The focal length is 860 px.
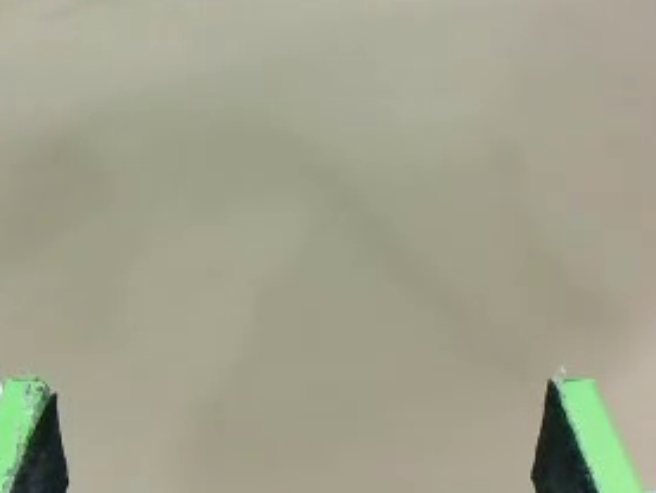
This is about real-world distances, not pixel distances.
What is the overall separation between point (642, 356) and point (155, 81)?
1.131 feet

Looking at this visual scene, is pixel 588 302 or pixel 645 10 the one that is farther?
pixel 645 10

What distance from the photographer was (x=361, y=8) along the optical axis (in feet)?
1.903

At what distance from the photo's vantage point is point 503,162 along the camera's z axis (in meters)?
0.510

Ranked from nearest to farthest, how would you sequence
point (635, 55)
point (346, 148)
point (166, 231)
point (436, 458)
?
point (436, 458), point (166, 231), point (346, 148), point (635, 55)

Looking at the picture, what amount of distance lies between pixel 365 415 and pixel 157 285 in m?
0.134

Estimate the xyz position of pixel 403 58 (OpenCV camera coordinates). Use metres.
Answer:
(0.051, -0.124, 0.555)

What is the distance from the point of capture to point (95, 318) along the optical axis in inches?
17.71

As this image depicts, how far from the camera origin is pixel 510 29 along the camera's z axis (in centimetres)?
57.2

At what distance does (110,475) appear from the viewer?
1.326 ft

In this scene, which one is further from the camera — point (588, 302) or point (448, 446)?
point (588, 302)

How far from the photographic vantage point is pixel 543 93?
0.541m

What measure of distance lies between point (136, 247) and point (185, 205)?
3.9 centimetres

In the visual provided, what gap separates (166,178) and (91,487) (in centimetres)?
19.0

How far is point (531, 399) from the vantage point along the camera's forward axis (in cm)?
43.0

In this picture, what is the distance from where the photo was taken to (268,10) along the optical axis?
57.7 centimetres

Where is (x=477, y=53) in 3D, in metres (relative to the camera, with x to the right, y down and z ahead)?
(0.102, -0.129, 0.559)

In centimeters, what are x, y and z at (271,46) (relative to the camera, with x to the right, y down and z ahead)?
(-3.7, -13.4, 55.9)

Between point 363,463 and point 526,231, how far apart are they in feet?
0.547

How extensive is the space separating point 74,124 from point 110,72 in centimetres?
4.9

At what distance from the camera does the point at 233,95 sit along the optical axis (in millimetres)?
535

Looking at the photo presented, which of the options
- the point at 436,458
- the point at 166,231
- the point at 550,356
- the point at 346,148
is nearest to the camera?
the point at 436,458

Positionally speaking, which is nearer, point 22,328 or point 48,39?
point 22,328
